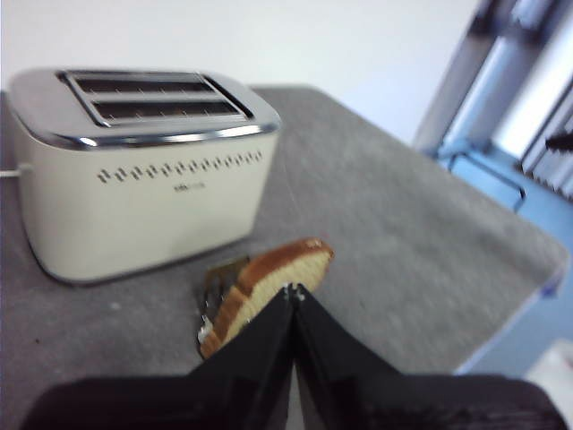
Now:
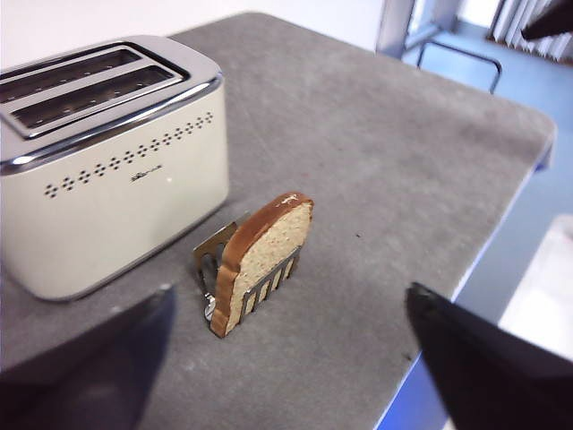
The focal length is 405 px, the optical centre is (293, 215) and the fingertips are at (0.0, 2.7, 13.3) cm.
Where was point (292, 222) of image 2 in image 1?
[309, 265]
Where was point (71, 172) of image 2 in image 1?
[126, 165]
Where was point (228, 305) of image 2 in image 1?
[226, 328]
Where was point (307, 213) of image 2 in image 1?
[324, 263]
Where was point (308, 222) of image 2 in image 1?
[322, 272]
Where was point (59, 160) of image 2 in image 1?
[120, 152]
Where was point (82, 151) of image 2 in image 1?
[142, 151]
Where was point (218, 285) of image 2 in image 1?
[224, 305]
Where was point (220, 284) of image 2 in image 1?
[226, 304]
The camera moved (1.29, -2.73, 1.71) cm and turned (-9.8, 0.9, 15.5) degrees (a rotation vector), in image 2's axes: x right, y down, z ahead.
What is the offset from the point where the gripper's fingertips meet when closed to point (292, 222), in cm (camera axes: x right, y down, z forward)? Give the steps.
Match in image 1: (309, 265)
Lens distortion: small
With the camera's turn undone = (309, 265) rotated by (9.8, -0.9, -15.5) degrees = (306, 191)
Shift in y = 191 − 222 = -31 px
Pixels from centre = 191 − 215 = -24 px
Depth = (focal length × move down − pixels from centre × move ahead) ÷ shift = (405 × (-2.73) − (-24) × 1.71) ÷ (-31) = (-1105.65 − (-41.04)) ÷ (-31) = -1064.61 ÷ (-31) = 34.3 cm
Right of the camera = (x − centre x) × depth ÷ focal length = (292 − 293) × 34.3 ÷ 405 = -0.1 cm
Down from the camera = (y − centre y) × depth ÷ focal length = (222 − 215) × 34.3 ÷ 405 = 0.6 cm
From the fingertips = (right, down, depth) − fingertips = (-0.1, 0.6, 34.3) − (0.0, 2.7, 13.3) = (-0.1, -2.1, 21.0) cm
Is that point where the fingertips would close? no
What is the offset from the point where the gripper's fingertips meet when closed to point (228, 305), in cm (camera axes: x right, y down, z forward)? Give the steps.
Match in image 1: (226, 328)
Lens distortion: small
With the camera's turn undone = (226, 328) rotated by (9.8, -0.9, -15.5) degrees = (244, 271)
Shift in y = 271 − 305 = -34 px
Pixels from centre = 271 − 215 = 56 px
Depth = (focal length × move down − pixels from centre × move ahead) ÷ shift = (405 × (-2.73) − 56 × 1.71) ÷ (-34) = (-1105.65 − 95.76) ÷ (-34) = -1201.41 ÷ (-34) = 35.3 cm
Right of the camera = (x − centre x) × depth ÷ focal length = (228 − 293) × 35.3 ÷ 405 = -5.7 cm
Down from the camera = (y − centre y) × depth ÷ focal length = (305 − 215) × 35.3 ÷ 405 = 7.8 cm
From the fingertips = (right, down, depth) − fingertips = (-5.7, 7.8, 35.3) − (0.0, 2.7, 13.3) = (-5.7, 5.1, 22.0) cm
Is that point where the fingertips would close? no
